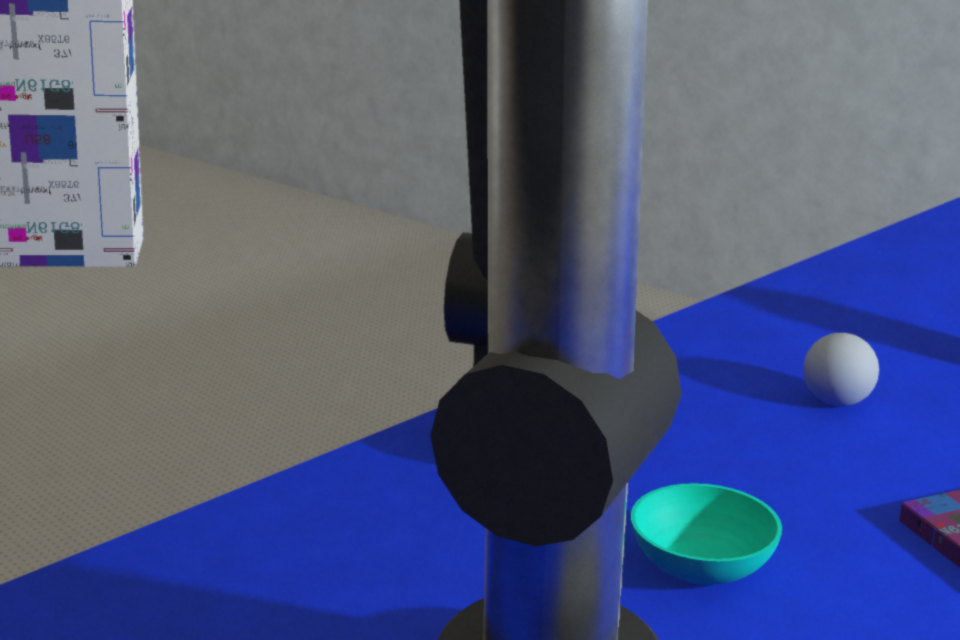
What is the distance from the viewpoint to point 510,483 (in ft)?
2.59

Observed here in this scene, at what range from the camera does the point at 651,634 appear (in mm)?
905

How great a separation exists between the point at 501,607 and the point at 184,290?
309.9 cm

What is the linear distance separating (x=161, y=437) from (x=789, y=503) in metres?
2.15

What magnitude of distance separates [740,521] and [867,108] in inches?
98.90

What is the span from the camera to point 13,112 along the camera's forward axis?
94.9 centimetres

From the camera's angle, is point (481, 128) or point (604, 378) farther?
point (481, 128)

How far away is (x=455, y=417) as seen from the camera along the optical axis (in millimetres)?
790

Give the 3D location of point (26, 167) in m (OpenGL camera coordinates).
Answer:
(-0.301, 0.101, -0.964)

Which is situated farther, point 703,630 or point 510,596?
point 703,630

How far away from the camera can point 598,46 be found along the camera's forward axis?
27.95 inches

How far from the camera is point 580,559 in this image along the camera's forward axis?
822mm

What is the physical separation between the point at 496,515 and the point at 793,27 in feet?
9.36

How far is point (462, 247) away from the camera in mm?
1136

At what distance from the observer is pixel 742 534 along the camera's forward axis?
1.06 m

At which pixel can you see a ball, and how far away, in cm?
(841, 369), 124.9 cm

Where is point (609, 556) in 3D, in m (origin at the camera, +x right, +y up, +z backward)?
(0.074, -0.136, -0.835)

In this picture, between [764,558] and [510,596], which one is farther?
[764,558]
